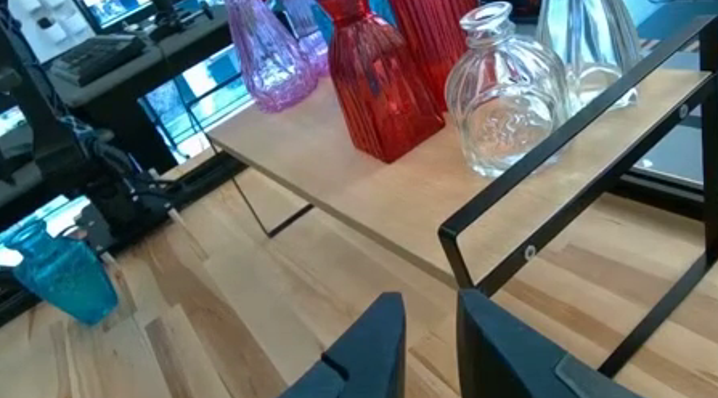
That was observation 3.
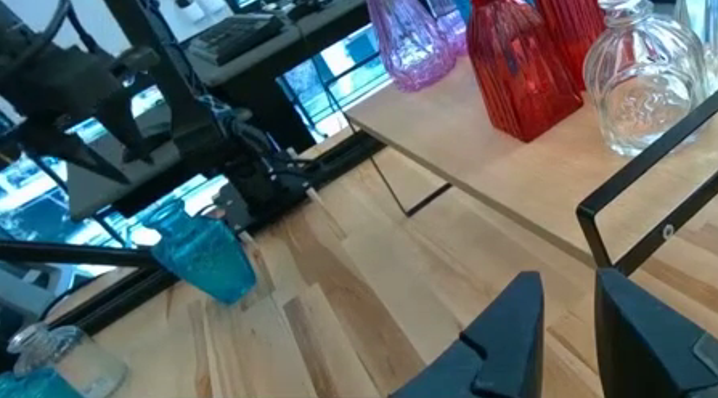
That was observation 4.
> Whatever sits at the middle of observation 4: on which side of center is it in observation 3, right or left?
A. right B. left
B
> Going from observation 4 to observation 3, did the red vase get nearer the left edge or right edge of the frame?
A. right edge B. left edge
B
